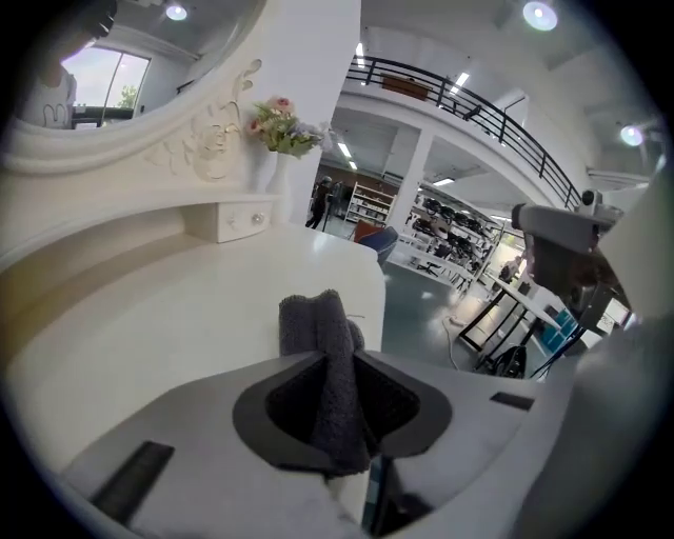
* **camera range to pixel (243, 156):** 0.34 metres
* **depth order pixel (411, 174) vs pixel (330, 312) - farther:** pixel (411, 174)
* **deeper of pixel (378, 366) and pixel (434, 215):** pixel (434, 215)
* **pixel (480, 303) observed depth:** 2.69 metres
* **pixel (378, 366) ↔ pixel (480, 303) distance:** 4.08 metres
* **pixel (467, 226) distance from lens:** 2.46 metres
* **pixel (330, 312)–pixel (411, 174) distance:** 2.87 metres
